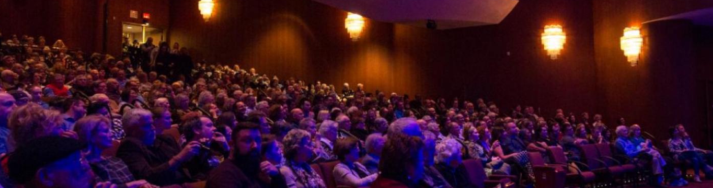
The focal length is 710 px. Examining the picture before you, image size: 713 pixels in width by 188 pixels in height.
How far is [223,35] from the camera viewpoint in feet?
49.1

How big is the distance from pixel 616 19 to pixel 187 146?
358 inches

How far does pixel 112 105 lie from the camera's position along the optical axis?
6.38m

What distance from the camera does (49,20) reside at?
14118 millimetres

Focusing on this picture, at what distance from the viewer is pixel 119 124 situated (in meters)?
5.75

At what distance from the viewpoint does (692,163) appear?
9.33m

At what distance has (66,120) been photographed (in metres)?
4.75

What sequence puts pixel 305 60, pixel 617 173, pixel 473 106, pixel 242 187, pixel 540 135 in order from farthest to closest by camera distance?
pixel 305 60 → pixel 473 106 → pixel 540 135 → pixel 617 173 → pixel 242 187

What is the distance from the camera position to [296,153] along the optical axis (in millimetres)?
4046

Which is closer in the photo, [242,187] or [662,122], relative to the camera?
[242,187]

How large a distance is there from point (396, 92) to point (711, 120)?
223 inches

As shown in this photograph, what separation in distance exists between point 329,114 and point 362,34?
6165 mm

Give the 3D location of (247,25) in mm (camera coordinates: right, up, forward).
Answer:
(-2115, 1375, 14668)

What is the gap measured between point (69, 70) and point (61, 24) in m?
3.80

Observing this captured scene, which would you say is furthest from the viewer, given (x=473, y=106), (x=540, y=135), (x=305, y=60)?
(x=305, y=60)

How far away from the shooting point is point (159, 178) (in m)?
3.68

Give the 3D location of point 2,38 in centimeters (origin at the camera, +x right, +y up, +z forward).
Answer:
(-628, 101, 1387)

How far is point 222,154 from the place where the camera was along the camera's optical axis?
4.39 metres

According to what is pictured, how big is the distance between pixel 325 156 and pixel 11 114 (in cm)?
268

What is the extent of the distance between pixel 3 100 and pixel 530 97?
30.7 feet

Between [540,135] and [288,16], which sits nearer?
[540,135]

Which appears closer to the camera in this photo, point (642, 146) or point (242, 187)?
point (242, 187)

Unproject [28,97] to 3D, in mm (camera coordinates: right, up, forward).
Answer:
(-2187, -17, 5205)
